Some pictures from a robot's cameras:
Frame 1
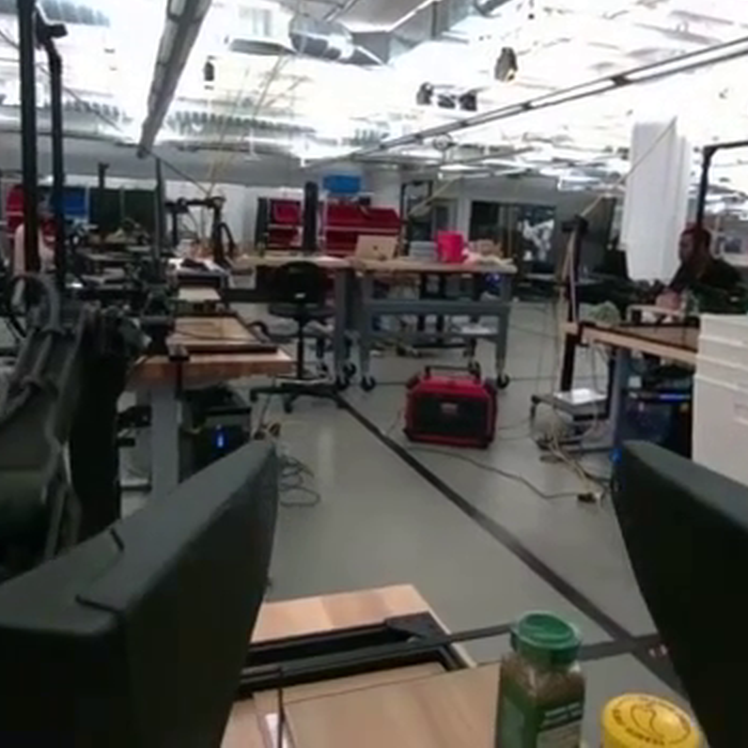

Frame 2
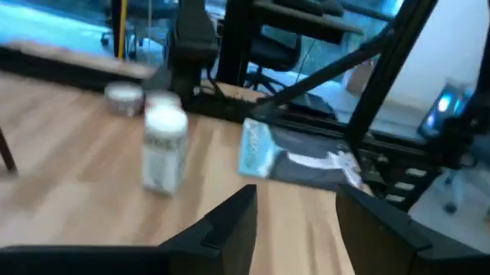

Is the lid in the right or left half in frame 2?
left

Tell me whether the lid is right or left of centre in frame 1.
right

